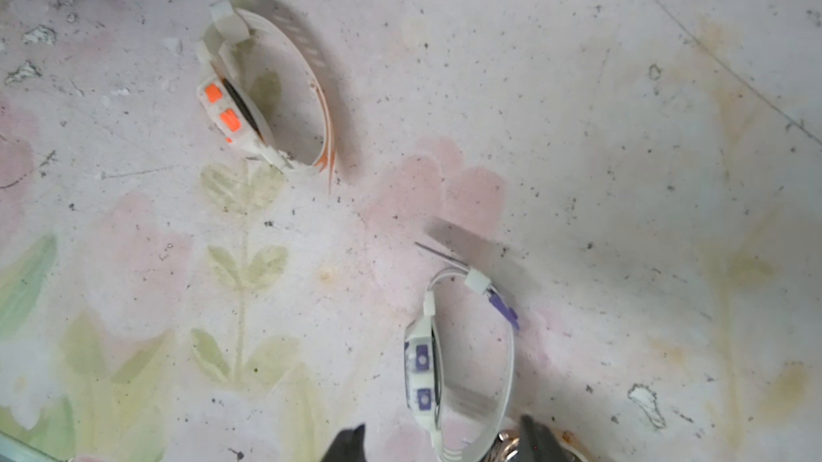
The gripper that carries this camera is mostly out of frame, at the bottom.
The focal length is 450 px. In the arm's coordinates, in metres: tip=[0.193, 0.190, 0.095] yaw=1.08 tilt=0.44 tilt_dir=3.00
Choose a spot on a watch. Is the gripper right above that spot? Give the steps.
Watch: at (423, 359)
Going straight down, the gripper lands at: (474, 321)
Gap right in the picture ≈ -0.015 m
Gap up in the picture ≈ -0.004 m
Picture right, in the arm's axes = (cos(yaw), sin(yaw)) = (cos(1.08), sin(1.08)) = (0.471, 0.882)
Picture up, in the arm's axes = (-sin(yaw), cos(yaw)) = (-0.882, 0.471)
Move = gap right · picture right + gap up · picture up = -0.015 · (0.471, 0.882) + (-0.004) · (-0.882, 0.471) = (-0.004, -0.015) m
Goal = tip + move = (0.193, 0.190) + (-0.004, -0.015) = (0.189, 0.175) m
Distance to move = √((-0.004)² + (-0.015)²) = 0.016 m
Lined up (within 0.02 m)? 0.016 < 0.02, so yes
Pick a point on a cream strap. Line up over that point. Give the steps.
Cream strap: at (230, 107)
Going straight down, the gripper lands at: (474, 321)
Gap right in the picture ≈ -0.082 m
Gap up in the picture ≈ 0.075 m
Picture right, in the arm's axes = (cos(yaw), sin(yaw)) = (cos(1.08), sin(1.08)) = (0.471, 0.882)
Picture up, in the arm's axes = (-sin(yaw), cos(yaw)) = (-0.882, 0.471)
Move = gap right · picture right + gap up · picture up = -0.082 · (0.471, 0.882) + 0.075 · (-0.882, 0.471) = (-0.105, -0.037) m
Goal = tip + move = (0.193, 0.190) + (-0.105, -0.037) = (0.088, 0.153) m
Distance to move = √((-0.105)² + (-0.037)²) = 0.111 m
Lined up already (within 0.02 m)? 0.111 ≥ 0.02, so no
